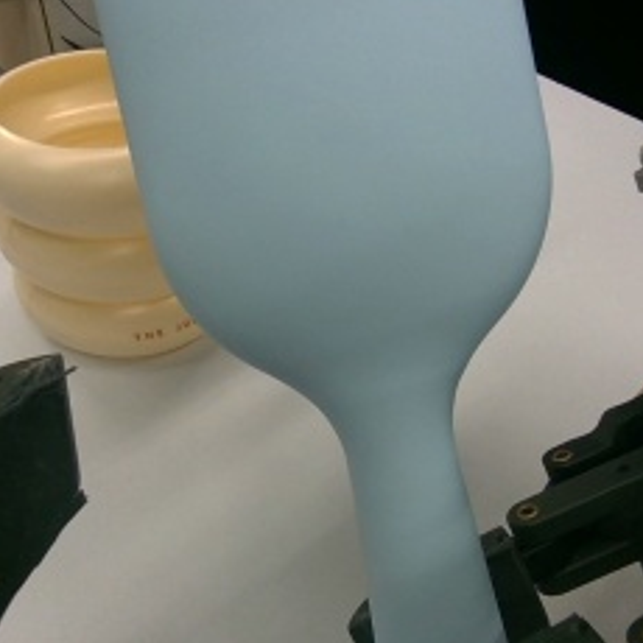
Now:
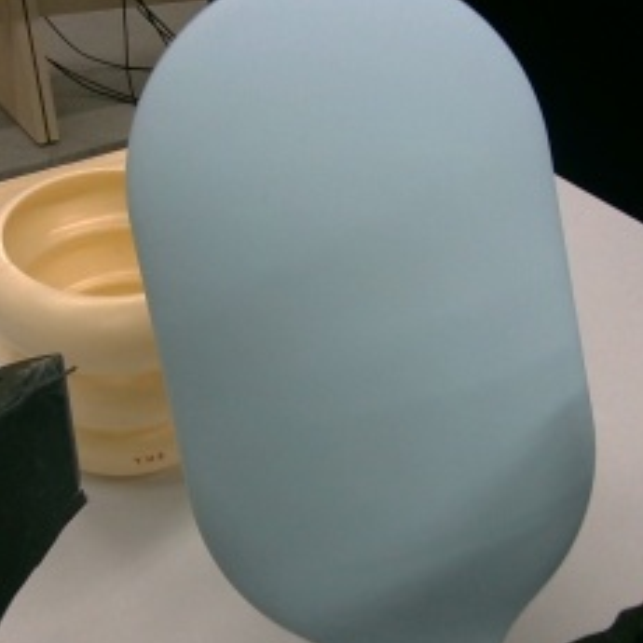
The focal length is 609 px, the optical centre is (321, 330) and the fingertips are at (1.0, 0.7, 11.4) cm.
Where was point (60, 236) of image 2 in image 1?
[59, 123]
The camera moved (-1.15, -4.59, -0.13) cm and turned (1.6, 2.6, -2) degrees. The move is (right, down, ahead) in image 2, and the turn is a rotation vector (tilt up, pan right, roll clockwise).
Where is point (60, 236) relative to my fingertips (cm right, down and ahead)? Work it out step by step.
Same point in image 1: (59, 123)
Lens distortion: small
Corrected for the turn = (59, 123) rotated by (-1.6, -2.6, 2) degrees = (35, 128)
Disparity in y = 128 - 236 = -108 px
Pixels from centre = 128 - 330 = -202 px
Depth = (focal length · move down - pixels from centre · move ahead) / disparity = (609 · (-4.59) - (-202) · (-0.13)) / (-108) = (-2795.31 - 26.26) / (-108) = -2821.57 / (-108) = 26.1 cm
Right of the camera = (x - centre x) · depth / focal length = (60 - 321) · 26.1 / 609 = -11.2 cm
Down from the camera = (y - centre y) · depth / focal length = (236 - 330) · 26.1 / 609 = -4.0 cm
Offset = (right, down, depth) - fingertips = (-11.2, -4.0, 26.1) - (1.0, 0.7, 11.4) = (-12.2, -4.7, 14.7) cm
Between the fingers? no
